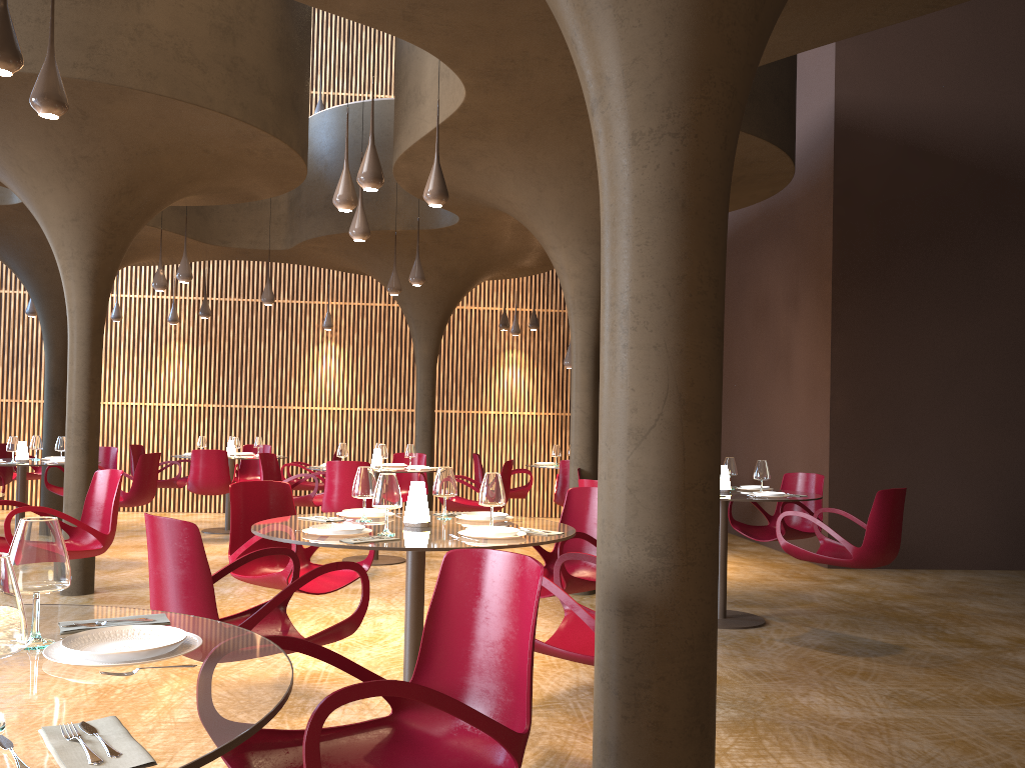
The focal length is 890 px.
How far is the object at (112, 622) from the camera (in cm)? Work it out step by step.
Edge pixels: (59, 628), (168, 618)
True size ≈ 28.1 cm
Apparent size = sqrt((168 - 59)^2 + (628 - 618)^2) = 109 px
Distance from the camera = focal length * true size / apparent size = 890 * 28.1 / 109 = 229.4 cm
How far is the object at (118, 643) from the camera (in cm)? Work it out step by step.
Edge pixels: (61, 641), (190, 634)
True size ≈ 29.2 cm
Apparent size = sqrt((190 - 61)^2 + (641 - 634)^2) = 129 px
Distance from the camera = focal length * true size / apparent size = 890 * 29.2 / 129 = 201.5 cm
